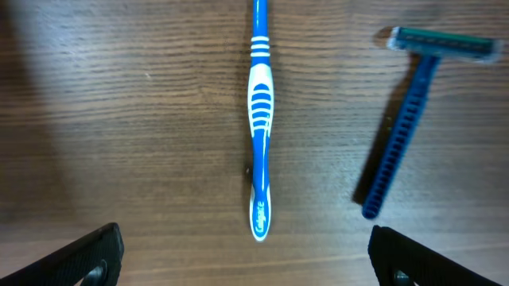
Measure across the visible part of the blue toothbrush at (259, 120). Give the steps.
Actual size ≈ 1.1 cm
Edge pixels: (249, 120), (271, 120)
Apparent size = 271 - 249 = 22 px
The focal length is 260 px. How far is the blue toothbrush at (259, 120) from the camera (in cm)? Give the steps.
Distance = focal length * actual size / apparent size = 260 * 1.1 / 22 = 13.0 cm
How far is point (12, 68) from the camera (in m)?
0.126
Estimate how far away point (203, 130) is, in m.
0.146
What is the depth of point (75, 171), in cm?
15.1
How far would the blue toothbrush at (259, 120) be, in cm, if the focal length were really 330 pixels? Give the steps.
Distance = focal length * actual size / apparent size = 330 * 1.1 / 22 = 16.5 cm
